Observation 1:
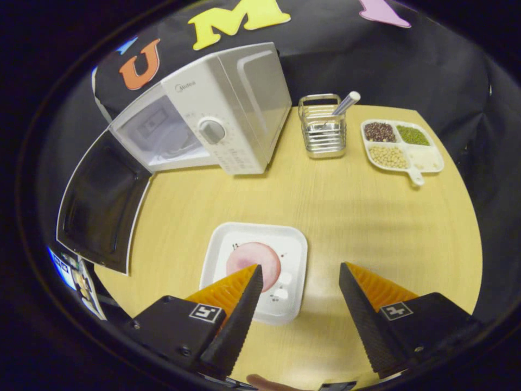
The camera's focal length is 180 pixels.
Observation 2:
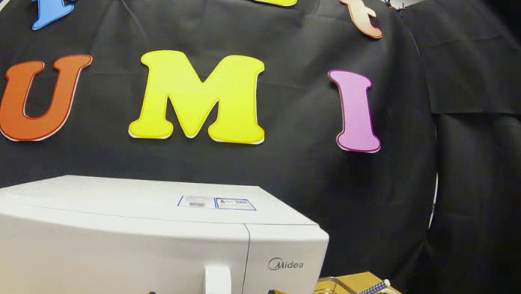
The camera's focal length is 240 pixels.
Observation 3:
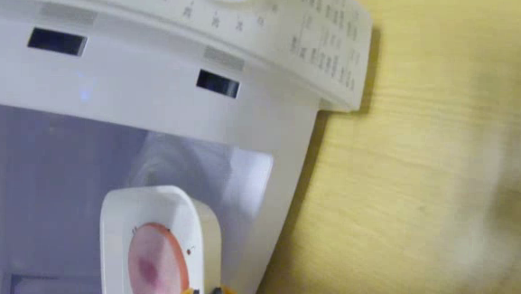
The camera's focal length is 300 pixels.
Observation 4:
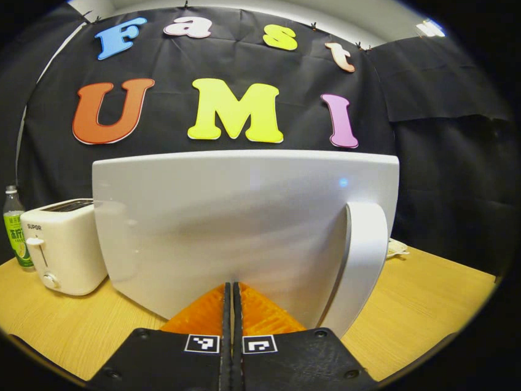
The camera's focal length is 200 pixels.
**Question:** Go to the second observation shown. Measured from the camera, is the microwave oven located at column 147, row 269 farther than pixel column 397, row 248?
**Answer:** no

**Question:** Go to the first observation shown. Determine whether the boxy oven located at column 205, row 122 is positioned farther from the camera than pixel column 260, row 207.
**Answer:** no

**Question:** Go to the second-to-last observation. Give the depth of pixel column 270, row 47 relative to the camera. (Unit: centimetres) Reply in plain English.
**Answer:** The camera sees pixel column 270, row 47 at a depth of 11.3 cm.

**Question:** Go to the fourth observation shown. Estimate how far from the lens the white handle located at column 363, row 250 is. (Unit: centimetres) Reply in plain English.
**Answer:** The white handle located at column 363, row 250 lies at roughly 10.6 cm from the camera.

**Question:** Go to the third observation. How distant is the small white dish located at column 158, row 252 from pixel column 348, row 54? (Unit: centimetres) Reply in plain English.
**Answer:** The segment joining pixel column 348, row 54 and the small white dish located at column 158, row 252 has a length of 18.2 cm.

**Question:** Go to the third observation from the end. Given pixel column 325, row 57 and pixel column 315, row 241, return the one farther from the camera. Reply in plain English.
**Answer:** Of the pair pixel column 325, row 57 and pixel column 315, row 241, the one farther out is pixel column 325, row 57.

